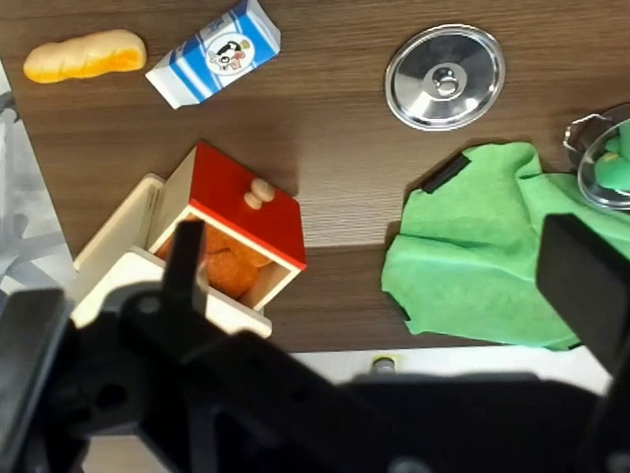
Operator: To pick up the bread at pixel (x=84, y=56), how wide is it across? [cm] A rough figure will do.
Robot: Approx. 3 centimetres
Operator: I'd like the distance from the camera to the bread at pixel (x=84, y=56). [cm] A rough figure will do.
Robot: Approx. 49 centimetres
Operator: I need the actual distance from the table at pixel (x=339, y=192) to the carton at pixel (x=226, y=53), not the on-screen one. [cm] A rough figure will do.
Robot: Approx. 19 centimetres
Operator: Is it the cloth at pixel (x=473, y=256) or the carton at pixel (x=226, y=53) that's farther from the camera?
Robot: The cloth
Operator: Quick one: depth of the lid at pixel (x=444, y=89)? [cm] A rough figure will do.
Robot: Approx. 51 centimetres
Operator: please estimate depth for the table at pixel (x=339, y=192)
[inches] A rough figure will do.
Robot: Approx. 23 inches
